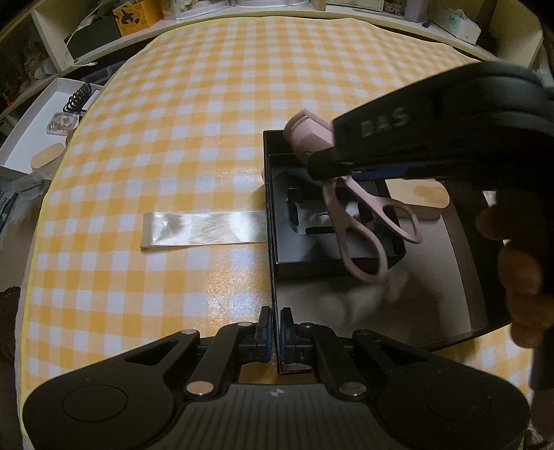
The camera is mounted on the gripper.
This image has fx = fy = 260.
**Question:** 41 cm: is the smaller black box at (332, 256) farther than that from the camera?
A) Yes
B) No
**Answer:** B) No

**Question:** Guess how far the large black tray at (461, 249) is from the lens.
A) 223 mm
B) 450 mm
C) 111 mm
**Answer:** A) 223 mm

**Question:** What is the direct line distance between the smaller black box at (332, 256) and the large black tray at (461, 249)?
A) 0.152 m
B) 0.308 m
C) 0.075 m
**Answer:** A) 0.152 m

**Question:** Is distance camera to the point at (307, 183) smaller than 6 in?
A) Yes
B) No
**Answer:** B) No

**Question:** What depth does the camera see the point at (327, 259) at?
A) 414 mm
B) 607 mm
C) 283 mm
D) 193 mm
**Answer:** D) 193 mm

